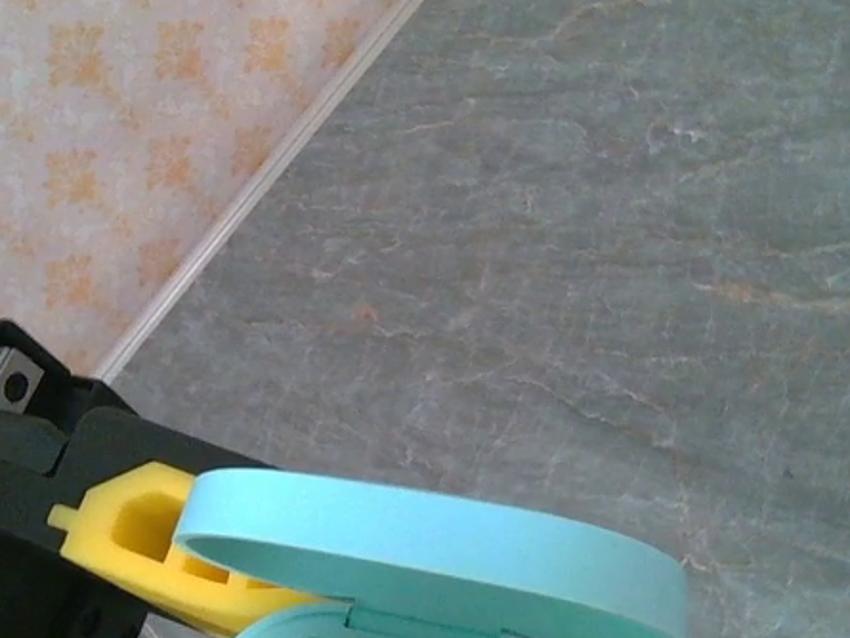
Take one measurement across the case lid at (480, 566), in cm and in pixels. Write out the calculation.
Real size ≈ 5.6 cm
Endpoints: (182, 517), (685, 601)
Size in the image = √((685 − 182)² + (601 − 517)²) = 510 px
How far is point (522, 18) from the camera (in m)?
0.60
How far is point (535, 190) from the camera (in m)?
0.53
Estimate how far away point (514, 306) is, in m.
0.49
